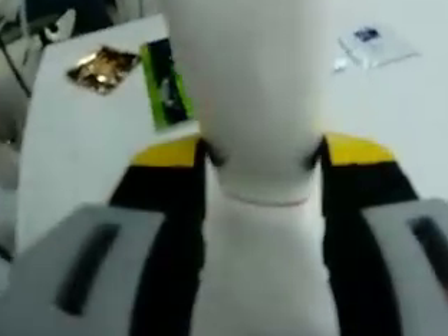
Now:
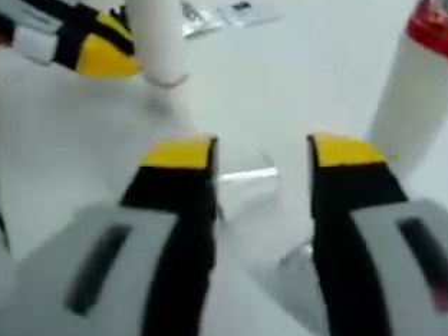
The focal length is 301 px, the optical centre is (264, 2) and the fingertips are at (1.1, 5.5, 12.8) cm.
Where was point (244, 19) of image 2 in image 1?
[377, 55]
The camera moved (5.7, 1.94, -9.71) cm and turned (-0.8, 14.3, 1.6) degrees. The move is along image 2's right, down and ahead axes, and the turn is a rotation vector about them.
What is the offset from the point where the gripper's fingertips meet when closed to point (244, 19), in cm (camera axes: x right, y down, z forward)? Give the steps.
Same point in image 1: (377, 55)
Lens distortion: too large to triangulate
Depth ~ 36.0 cm
Right of the camera = (x - centre x) * depth / focal length = (244 - 264) * 36.0 / 301 = -2.4 cm
Down from the camera = (y - centre y) * depth / focal length = (19 - 2) * 36.0 / 301 = 2.0 cm
Offset = (right, down, depth) - fingertips = (-2.4, 2.0, 36.0) - (1.1, 5.5, 12.8) = (-3.5, -3.5, 23.2) cm
Between the fingers? no
